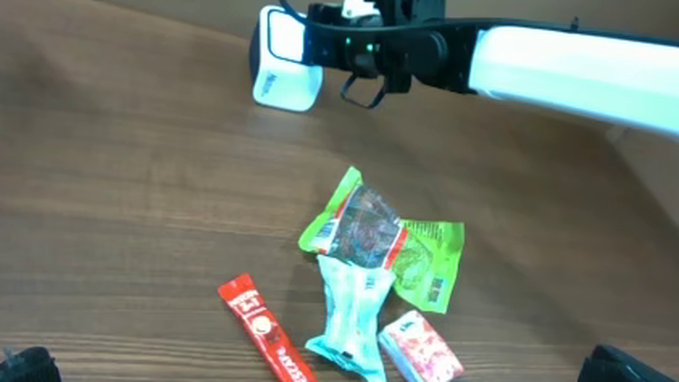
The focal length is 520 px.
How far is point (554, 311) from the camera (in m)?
0.660
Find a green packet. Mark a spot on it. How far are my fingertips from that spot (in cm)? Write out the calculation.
Where the fingertips would meet: pixel (316, 375), depth ~ 9.5 cm
Green packet: pixel (358, 231), depth ~ 56.4 cm
Forward = object depth - fingertip depth = 56.4 - 9.5 = 46.9 cm
Right of the fingertips ~ 4.0 cm
Down from the fingertips ~ 1.1 cm
Total distance = sqrt(forward**2 + right**2 + down**2) = sqrt(46.9**2 + 4.0**2 + 1.1**2) = 47.1 cm
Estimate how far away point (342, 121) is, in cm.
75.6
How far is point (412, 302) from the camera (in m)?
0.564
